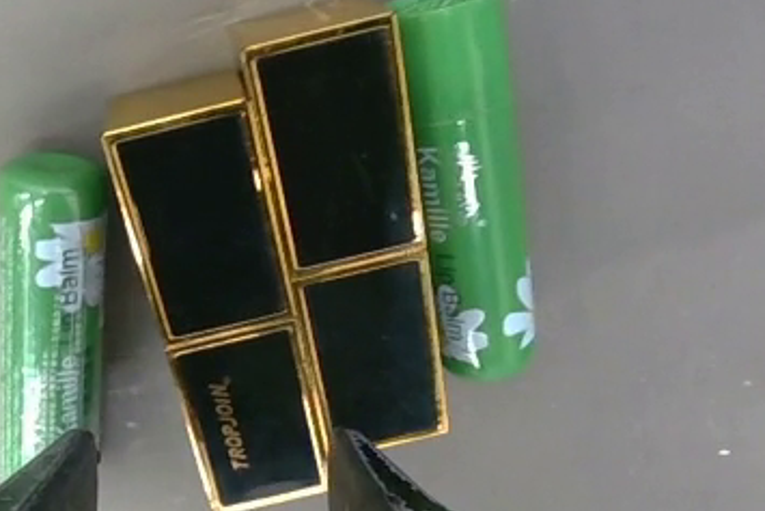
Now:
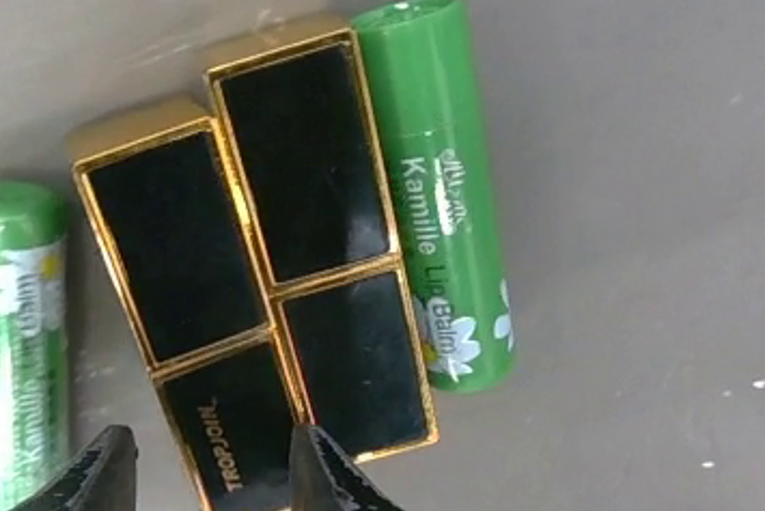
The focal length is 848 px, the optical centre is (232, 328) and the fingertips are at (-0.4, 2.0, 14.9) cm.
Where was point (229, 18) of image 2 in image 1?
out of view
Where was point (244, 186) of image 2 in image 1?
[273, 169]
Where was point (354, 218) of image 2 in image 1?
[381, 206]
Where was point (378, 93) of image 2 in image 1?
[414, 79]
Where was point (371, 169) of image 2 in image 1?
[402, 156]
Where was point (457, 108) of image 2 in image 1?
[491, 98]
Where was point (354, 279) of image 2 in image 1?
[377, 267]
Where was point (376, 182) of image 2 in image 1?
[406, 169]
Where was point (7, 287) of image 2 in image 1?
[53, 261]
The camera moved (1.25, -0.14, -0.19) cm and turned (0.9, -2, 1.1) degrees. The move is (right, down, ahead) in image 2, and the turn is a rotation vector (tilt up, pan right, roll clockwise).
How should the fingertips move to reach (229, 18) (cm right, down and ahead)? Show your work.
Same point in image 1: out of view, so can't triangulate
Depth ≈ 14.0 cm
Right of the camera = (x - centre x) · depth / focal length = (229 - 232) · 14.0 / 848 = 0.0 cm
Down from the camera = (y - centre y) · depth / focal length = (18 - 328) · 14.0 / 848 = -5.1 cm
Offset = (right, down, depth) - fingertips = (0.0, -5.1, 14.0) - (-0.4, 2.0, 14.9) = (0.4, -7.1, -0.9) cm
Between the fingers? no
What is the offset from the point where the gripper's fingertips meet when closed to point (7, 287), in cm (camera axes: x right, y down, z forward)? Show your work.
Same point in image 1: (53, 261)
Lens distortion: small
Corrected for the turn = (53, 261) rotated by (-0.9, 2, -1.1) degrees = (83, 278)
Shift in x = 83 - 7 = 76 px
Pixels from centre = 83 - 232 = -149 px
Depth = (focal length · move right - pixels from centre · move ahead) / shift = (848 · 1.25 - (-149) · (-0.19)) / 76 = (1060 - 28.31) / 76 = 1031.69 / 76 = 13.6 cm
Right of the camera = (x - centre x) · depth / focal length = (7 - 232) · 13.6 / 848 = -3.6 cm
Down from the camera = (y - centre y) · depth / focal length = (287 - 328) · 13.6 / 848 = -0.7 cm
Offset = (right, down, depth) - fingertips = (-3.6, -0.7, 13.6) - (-0.4, 2.0, 14.9) = (-3.2, -2.7, -1.3) cm
Between the fingers? no
